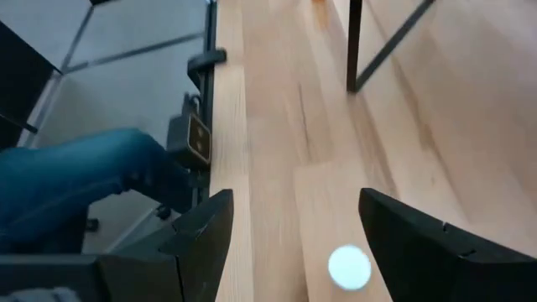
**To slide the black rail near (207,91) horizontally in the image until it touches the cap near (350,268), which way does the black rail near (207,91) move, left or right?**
right

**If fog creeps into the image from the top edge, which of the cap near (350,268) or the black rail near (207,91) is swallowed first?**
the black rail

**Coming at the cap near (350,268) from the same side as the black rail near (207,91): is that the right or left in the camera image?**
left

